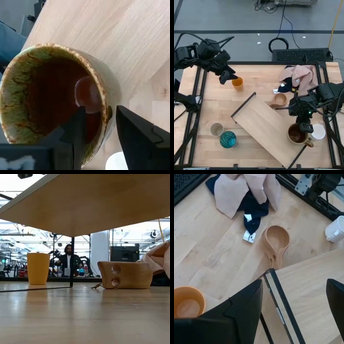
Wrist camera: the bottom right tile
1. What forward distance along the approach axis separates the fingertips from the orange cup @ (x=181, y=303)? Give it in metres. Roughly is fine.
approx. 0.21m
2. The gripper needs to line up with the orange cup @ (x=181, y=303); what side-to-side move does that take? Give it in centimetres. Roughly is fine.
left 25cm
